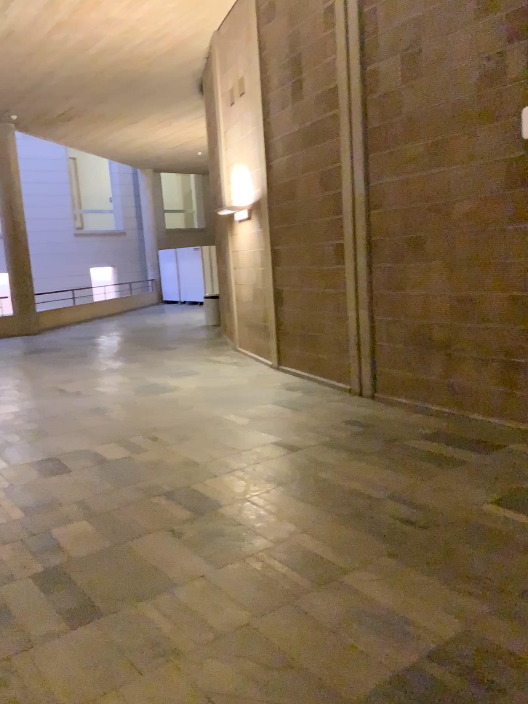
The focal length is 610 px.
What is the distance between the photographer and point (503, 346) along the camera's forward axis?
4.71 meters

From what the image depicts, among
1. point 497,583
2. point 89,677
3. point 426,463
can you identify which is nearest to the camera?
point 89,677

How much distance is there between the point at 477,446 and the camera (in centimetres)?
436

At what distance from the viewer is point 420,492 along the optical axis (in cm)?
366

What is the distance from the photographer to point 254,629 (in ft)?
8.00

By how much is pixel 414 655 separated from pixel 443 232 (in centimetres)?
357

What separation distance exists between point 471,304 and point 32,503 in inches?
140

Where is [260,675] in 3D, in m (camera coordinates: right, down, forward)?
(-0.01, 1.15, 2.18)

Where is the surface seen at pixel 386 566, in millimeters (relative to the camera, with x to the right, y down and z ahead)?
(569, 999, 2846)

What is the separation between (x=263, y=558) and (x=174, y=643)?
2.36 ft

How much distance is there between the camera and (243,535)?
3.25 meters

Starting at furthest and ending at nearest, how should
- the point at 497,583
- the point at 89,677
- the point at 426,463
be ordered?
the point at 426,463, the point at 497,583, the point at 89,677

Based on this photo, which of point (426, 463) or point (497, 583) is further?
point (426, 463)

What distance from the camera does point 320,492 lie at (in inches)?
148

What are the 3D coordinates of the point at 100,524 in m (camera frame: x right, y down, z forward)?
(-0.94, 0.98, 3.49)

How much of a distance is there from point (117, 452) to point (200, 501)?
1278 millimetres

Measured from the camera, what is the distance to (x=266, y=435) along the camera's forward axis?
5.00m

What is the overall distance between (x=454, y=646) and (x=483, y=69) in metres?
4.01

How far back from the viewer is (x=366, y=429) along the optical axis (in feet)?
16.3

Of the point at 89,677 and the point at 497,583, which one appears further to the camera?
the point at 497,583

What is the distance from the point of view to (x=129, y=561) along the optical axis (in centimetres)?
304

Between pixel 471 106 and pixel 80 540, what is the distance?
4103 mm
